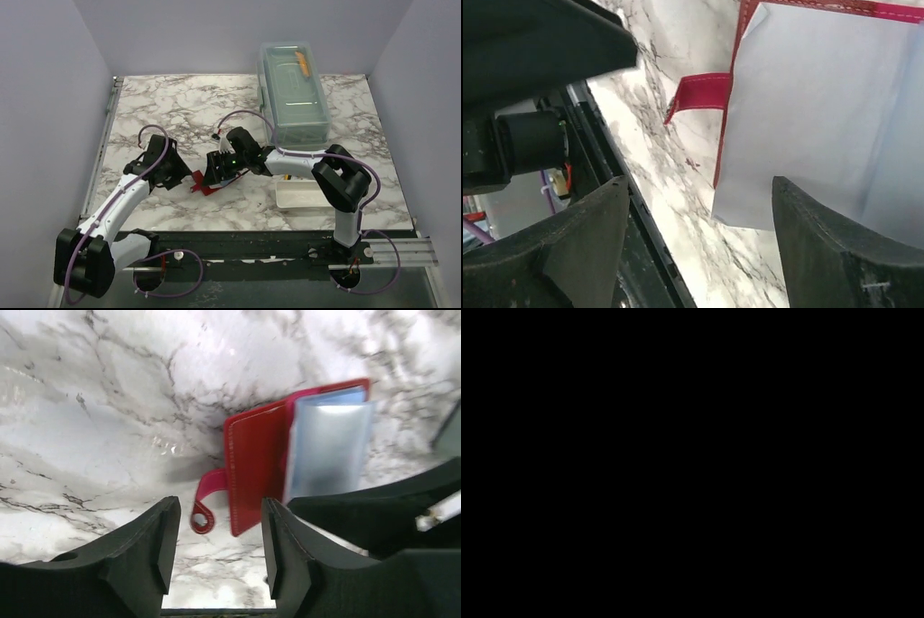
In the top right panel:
### teleop check: sideways distance from claw to the sleeves at 854,135? [millimetres]
65 to the right

### Along the gripper's axis, how far is the sleeves at 854,135 ahead of the jaws? [millimetres]
14

